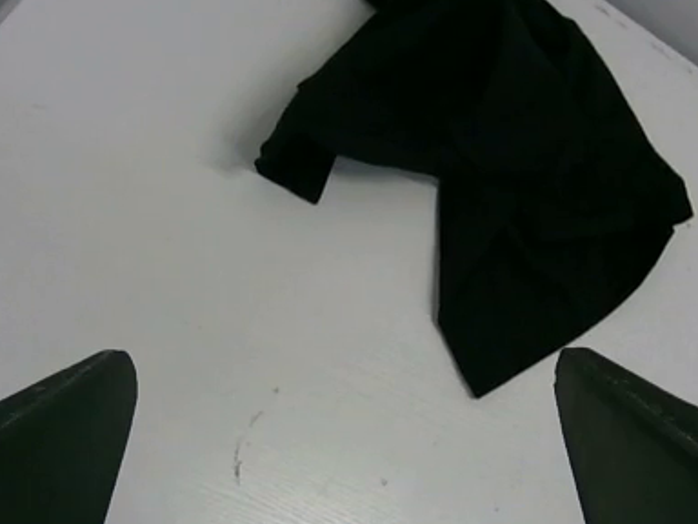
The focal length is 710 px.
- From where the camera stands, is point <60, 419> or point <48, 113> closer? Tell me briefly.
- Closer: point <60, 419>
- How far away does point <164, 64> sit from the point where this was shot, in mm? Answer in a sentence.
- The depth is 503 millimetres.
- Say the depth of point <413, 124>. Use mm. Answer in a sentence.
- I'd estimate 505 millimetres.
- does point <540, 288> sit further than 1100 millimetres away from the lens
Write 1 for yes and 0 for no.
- 0
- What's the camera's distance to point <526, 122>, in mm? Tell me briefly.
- 556 millimetres, roughly.
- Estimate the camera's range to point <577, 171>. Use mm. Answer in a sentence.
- Its depth is about 592 millimetres.
